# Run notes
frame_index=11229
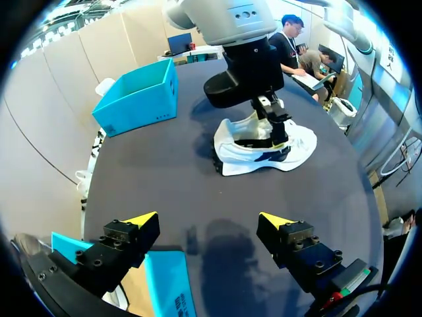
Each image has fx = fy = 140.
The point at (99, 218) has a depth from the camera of 28.1cm.
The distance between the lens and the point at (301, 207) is 25.7cm.
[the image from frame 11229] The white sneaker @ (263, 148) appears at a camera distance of 26.4cm.
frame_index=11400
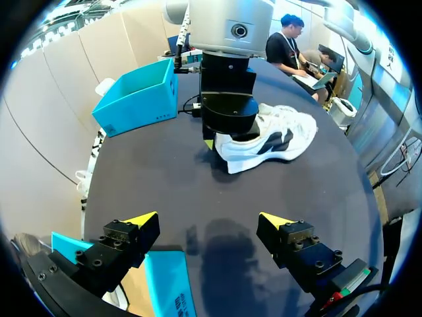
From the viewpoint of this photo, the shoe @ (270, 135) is 25.6cm away.
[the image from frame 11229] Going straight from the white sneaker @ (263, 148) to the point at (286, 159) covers 7.7cm.
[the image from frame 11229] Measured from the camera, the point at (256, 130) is 30.0cm away.
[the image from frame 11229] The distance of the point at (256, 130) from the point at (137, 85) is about 70.3cm.
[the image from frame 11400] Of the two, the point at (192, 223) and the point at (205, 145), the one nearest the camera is the point at (192, 223).
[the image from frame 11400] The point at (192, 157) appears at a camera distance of 36.3cm.
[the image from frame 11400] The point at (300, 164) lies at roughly 31.5cm from the camera.
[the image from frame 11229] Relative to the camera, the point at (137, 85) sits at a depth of 62.4cm.
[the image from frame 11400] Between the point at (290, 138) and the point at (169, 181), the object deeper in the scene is the point at (169, 181).
